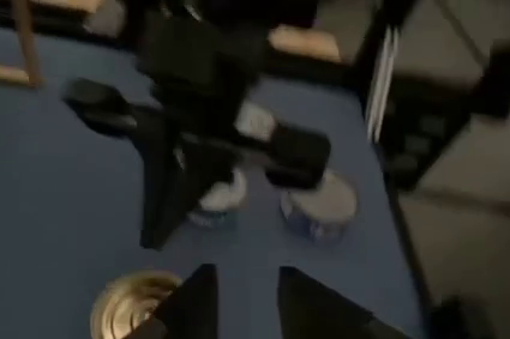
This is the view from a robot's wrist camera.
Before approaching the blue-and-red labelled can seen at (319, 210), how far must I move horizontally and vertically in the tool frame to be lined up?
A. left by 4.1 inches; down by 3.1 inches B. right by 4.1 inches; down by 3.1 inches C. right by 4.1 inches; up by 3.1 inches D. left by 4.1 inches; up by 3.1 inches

B

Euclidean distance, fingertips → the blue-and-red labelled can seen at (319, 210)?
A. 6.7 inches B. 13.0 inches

B

